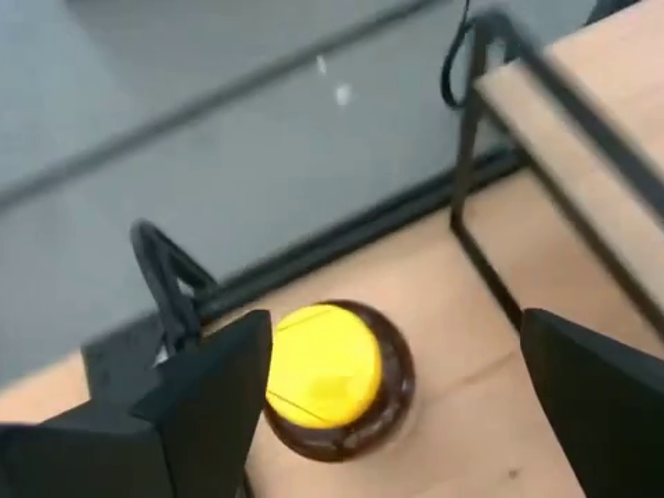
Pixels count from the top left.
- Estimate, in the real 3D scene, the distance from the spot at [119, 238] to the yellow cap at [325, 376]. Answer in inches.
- About 53.9 inches.
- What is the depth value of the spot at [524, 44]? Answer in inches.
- About 6.1 inches.
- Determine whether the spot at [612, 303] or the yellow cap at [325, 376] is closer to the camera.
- The yellow cap at [325, 376].
